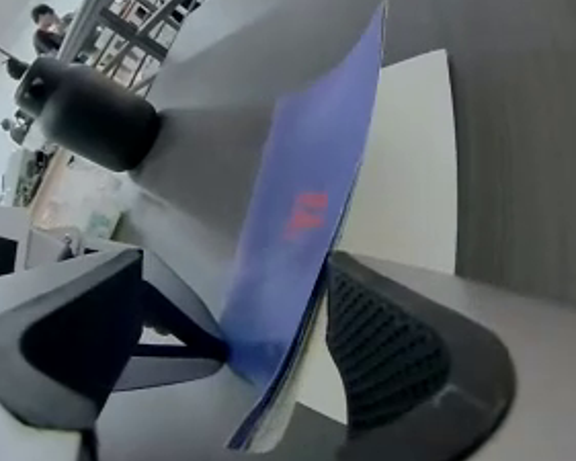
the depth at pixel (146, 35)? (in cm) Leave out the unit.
86.1
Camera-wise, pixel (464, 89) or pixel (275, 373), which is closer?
pixel (464, 89)
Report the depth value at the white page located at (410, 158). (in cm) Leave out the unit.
17.1
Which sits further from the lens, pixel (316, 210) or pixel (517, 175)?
pixel (316, 210)
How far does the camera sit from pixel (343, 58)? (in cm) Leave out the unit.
22.6
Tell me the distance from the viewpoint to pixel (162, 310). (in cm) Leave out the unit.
19.7
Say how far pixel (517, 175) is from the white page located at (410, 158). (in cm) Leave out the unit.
5.6
